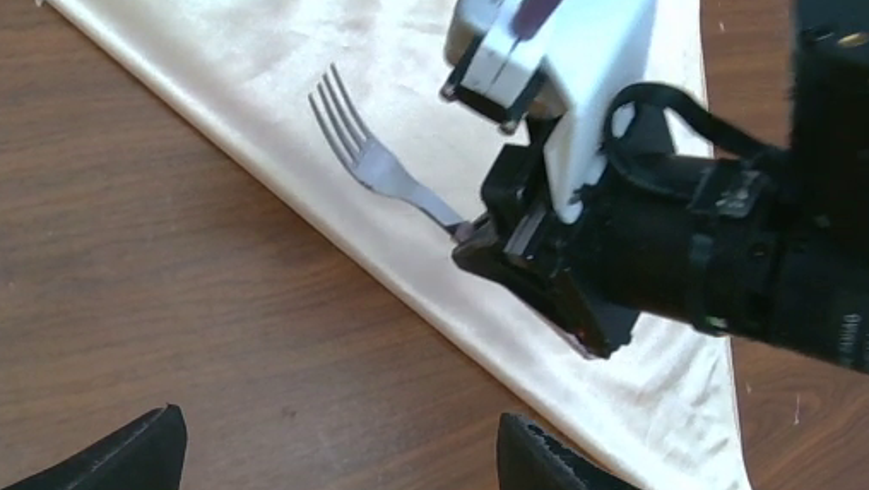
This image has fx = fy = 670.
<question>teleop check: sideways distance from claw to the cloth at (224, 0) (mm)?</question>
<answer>65 left</answer>
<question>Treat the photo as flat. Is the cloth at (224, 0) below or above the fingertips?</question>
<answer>Above</answer>
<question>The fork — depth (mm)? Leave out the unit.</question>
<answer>344</answer>
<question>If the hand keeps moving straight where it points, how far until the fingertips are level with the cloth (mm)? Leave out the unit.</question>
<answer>255</answer>
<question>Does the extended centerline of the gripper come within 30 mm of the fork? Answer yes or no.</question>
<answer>No</answer>
